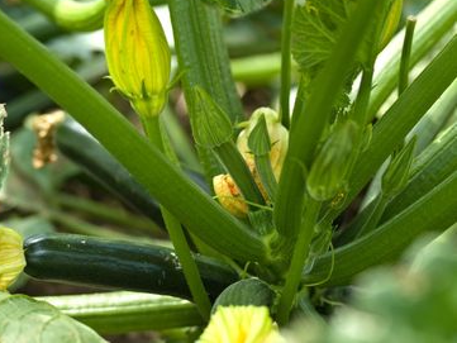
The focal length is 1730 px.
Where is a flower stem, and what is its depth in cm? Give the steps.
Pixel: (176, 228)
Endpoints: (148, 119), (206, 319)
Apparent size = sqrt((206 - 148)^2 + (319 - 119)^2) = 208 px
Actual size: about 14.5 cm
Depth = focal length * actual size / apparent size = 1730 * 14.5 / 208 = 120.6 cm
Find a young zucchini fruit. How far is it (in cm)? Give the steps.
Pixel: (118, 265)
Endpoints: (24, 249), (237, 280)
Apparent size = sqrt((237 - 24)^2 + (280 - 249)^2) = 215 px
Actual size: about 15.4 cm
Depth = focal length * actual size / apparent size = 1730 * 15.4 / 215 = 123.9 cm
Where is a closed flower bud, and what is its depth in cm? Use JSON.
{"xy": [123, 22], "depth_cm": 116.9}
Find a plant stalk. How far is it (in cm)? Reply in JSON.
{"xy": [329, 91], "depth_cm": 103.4}
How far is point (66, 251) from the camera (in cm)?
123.1
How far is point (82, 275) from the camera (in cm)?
123.4
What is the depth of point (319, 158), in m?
1.068
